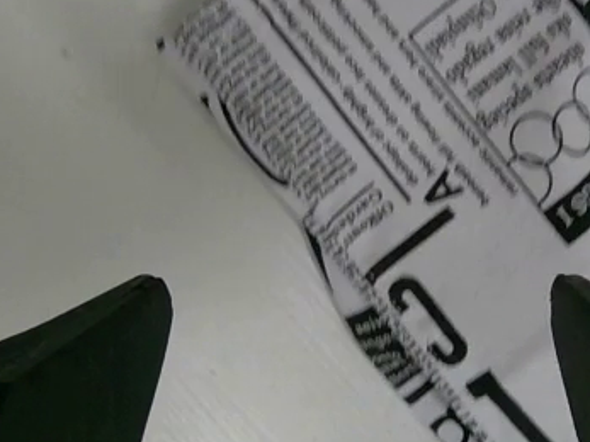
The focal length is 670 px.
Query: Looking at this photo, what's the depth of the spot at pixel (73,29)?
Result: 0.237 metres
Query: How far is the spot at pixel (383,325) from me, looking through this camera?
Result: 0.262 metres
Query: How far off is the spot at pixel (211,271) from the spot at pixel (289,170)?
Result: 0.048 metres
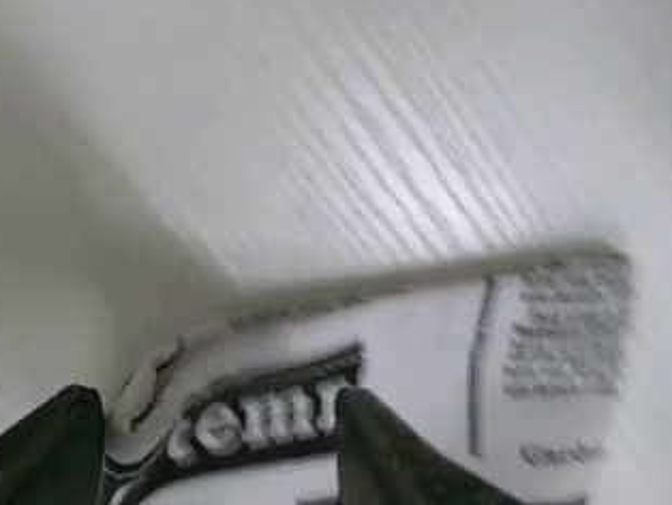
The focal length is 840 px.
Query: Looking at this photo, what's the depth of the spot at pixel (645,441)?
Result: 0.206 metres
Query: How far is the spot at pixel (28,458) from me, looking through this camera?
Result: 0.100 metres
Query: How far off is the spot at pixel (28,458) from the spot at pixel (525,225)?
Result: 0.118 metres
